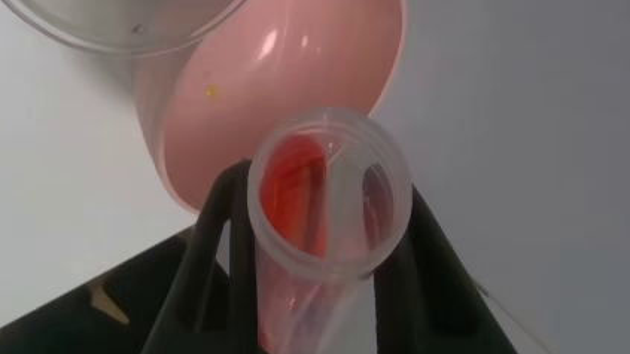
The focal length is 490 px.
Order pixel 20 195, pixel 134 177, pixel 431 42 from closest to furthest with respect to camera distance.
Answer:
pixel 20 195 → pixel 134 177 → pixel 431 42

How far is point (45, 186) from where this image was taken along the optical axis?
0.851ft

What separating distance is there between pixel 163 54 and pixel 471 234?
0.911ft

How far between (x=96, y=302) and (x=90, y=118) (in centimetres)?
78.9

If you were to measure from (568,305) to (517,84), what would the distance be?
0.515ft

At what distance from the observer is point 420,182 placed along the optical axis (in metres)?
0.403

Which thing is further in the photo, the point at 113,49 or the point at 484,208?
the point at 484,208

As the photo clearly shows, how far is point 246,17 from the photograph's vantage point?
268mm

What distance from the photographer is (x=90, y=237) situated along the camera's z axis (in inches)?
12.29

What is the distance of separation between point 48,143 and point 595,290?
0.337m

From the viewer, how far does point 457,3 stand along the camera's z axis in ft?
1.012

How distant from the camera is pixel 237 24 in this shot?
0.879 feet

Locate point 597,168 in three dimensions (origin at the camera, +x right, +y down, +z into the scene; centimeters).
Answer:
(15.6, -0.4, 28.3)

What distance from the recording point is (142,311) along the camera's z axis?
90.5cm

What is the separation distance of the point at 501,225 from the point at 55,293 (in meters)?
0.321

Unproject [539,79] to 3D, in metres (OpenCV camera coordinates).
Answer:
(0.126, -0.055, 0.288)

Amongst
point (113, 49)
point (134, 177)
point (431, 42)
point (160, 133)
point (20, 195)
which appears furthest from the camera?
point (431, 42)

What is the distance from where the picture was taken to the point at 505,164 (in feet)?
1.084

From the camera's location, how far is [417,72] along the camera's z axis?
0.356m

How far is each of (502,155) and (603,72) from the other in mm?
83

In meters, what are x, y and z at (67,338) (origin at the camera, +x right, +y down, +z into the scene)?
(-0.433, 0.283, 0.796)

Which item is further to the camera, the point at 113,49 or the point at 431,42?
the point at 431,42

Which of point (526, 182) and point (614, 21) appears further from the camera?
point (526, 182)
